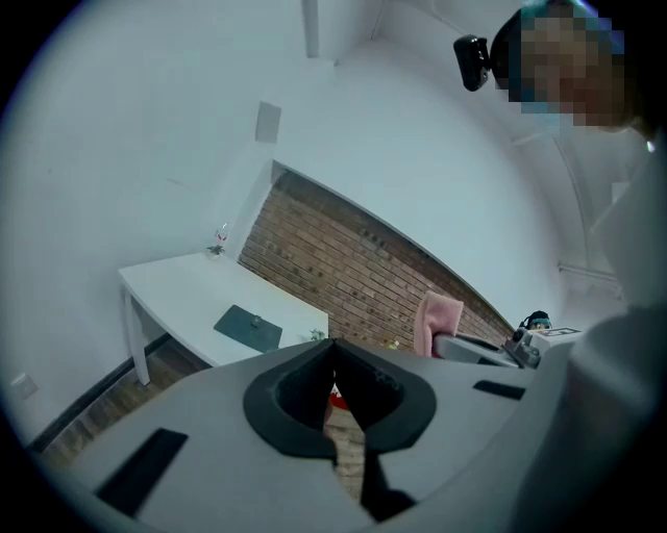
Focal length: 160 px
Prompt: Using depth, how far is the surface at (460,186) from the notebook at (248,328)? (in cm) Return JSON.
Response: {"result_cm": 146.6}

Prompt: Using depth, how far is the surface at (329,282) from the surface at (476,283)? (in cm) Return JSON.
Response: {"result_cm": 119.7}

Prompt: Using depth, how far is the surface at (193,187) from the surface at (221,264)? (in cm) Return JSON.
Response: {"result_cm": 40.8}

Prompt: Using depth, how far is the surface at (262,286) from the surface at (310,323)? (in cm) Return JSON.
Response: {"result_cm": 31.7}

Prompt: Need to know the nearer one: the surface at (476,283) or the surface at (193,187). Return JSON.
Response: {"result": "surface at (193,187)"}

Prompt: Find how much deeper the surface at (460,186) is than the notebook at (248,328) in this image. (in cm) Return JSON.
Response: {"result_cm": 39.7}

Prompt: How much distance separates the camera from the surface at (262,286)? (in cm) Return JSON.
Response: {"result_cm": 79.2}

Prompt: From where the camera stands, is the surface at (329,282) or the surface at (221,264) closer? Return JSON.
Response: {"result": "surface at (221,264)"}

